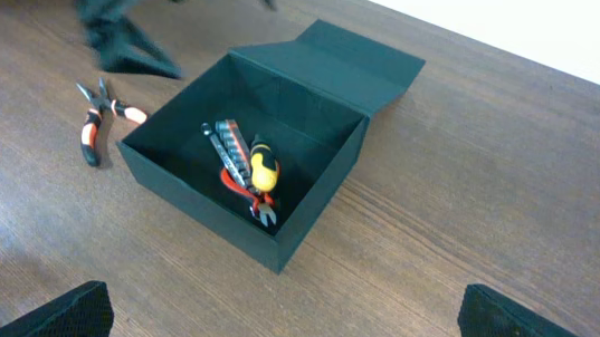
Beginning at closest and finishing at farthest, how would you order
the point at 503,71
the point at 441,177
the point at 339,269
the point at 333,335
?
the point at 333,335 < the point at 339,269 < the point at 441,177 < the point at 503,71

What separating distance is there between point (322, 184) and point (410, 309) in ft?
0.50

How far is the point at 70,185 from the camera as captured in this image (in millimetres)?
421

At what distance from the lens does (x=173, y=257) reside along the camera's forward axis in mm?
378

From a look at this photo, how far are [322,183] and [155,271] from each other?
19.4cm

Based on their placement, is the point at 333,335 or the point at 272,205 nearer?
the point at 333,335

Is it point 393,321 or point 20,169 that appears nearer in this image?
point 393,321

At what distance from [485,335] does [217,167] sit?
38.9 centimetres

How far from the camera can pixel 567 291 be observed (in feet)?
1.25

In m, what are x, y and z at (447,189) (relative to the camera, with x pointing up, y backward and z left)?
(-0.025, -0.448, -0.179)

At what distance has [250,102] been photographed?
19.53 inches

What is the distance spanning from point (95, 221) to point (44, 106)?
0.22 metres

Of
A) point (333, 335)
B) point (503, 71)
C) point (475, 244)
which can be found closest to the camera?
point (333, 335)

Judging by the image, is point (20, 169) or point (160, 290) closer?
point (160, 290)

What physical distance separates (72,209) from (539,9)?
2.332 ft

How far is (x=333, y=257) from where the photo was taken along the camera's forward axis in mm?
388

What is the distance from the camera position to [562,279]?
389 mm

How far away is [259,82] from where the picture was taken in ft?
1.50

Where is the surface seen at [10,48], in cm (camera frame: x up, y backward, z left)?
(19.4, -56.0, 46.6)

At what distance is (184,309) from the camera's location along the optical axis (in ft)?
1.14

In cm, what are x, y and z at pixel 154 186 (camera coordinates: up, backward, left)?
(-2.1, -39.9, 16.3)

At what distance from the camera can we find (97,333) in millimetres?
87

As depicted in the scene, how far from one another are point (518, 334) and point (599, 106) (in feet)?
2.09
